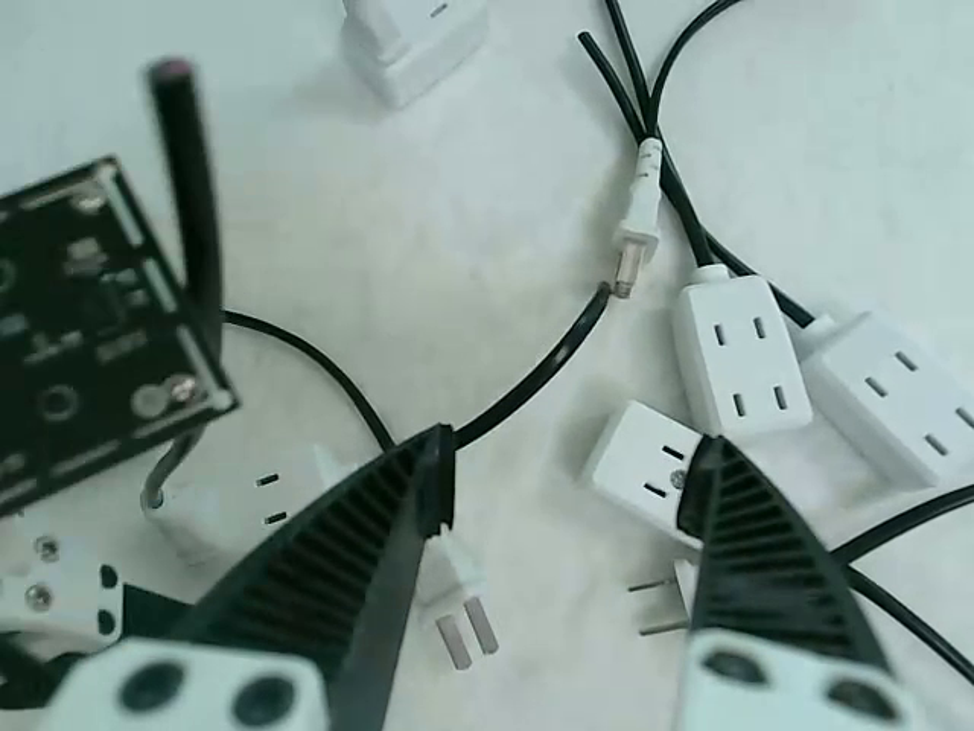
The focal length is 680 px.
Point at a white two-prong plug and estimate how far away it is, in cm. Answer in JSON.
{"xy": [451, 579], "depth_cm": 21.1}
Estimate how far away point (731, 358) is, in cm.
20.0
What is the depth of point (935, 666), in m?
0.196
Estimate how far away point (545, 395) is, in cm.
22.2
